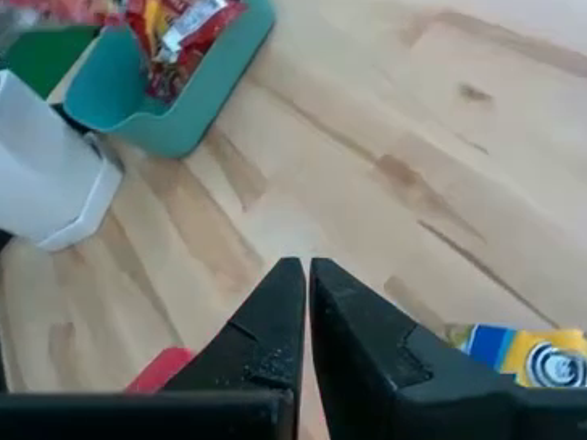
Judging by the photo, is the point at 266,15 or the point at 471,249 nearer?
the point at 471,249

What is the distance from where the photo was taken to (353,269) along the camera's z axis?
330 mm

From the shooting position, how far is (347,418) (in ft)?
0.256

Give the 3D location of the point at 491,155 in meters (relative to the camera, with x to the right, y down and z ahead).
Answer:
(0.114, -0.038, 0.309)

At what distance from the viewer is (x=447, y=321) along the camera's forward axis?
285 millimetres

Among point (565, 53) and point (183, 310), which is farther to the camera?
point (183, 310)

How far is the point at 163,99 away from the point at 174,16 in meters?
0.096

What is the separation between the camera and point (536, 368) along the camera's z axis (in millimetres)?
218

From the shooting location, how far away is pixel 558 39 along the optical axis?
314 mm

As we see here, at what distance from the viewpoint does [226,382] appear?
60 mm

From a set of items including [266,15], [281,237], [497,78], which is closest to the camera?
[497,78]

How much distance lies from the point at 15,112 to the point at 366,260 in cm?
32.8

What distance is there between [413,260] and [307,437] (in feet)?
0.386

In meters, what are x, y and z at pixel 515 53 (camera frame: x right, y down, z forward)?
(0.136, -0.103, 0.327)

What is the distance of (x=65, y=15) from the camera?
13.49 inches

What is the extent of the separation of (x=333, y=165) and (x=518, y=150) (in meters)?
0.123

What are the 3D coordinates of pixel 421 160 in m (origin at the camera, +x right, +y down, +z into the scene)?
(0.080, -0.038, 0.334)

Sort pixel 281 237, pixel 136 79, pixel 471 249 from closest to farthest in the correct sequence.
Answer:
pixel 471 249
pixel 281 237
pixel 136 79

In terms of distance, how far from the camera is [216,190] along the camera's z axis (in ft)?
1.428

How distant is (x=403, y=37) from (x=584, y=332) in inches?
9.28

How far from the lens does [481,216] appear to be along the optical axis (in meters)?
0.298

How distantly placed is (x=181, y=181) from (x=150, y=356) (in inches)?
6.14

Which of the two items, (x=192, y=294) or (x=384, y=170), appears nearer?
(x=384, y=170)
